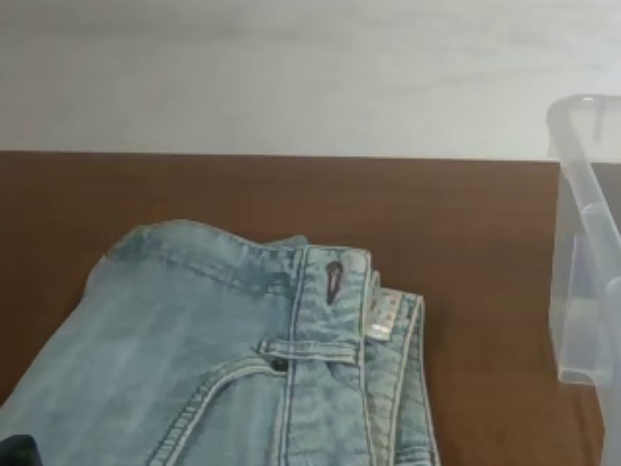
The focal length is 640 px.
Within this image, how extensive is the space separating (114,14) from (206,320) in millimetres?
379

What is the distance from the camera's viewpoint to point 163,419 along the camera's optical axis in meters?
0.29

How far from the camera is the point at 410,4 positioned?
0.56 meters

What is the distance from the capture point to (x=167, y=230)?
391 mm

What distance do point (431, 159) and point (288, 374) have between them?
0.37m

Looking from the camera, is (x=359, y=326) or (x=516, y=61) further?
(x=516, y=61)

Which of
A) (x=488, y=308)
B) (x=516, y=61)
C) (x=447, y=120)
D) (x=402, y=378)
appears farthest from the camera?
(x=447, y=120)

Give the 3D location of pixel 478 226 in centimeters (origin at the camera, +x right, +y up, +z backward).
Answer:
(13.6, 0.6, -50.5)

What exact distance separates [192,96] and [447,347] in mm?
379

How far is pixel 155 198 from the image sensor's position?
57.3 centimetres

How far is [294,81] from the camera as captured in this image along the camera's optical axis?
1.998 ft

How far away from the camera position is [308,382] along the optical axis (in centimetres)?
30.7

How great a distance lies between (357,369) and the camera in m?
0.32

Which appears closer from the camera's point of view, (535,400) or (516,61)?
(535,400)

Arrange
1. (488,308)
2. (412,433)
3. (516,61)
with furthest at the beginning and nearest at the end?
(516,61) > (488,308) > (412,433)

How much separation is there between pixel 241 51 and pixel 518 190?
0.28 meters

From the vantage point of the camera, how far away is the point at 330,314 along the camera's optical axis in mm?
344

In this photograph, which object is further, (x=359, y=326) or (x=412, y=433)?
(x=359, y=326)

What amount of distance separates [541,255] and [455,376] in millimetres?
154

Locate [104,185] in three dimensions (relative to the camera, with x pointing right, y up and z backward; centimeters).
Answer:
(-18.8, 4.4, -60.2)

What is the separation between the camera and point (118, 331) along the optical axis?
333 mm

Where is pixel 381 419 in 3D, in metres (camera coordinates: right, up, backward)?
(0.033, -0.087, -0.291)

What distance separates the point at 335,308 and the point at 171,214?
244 millimetres
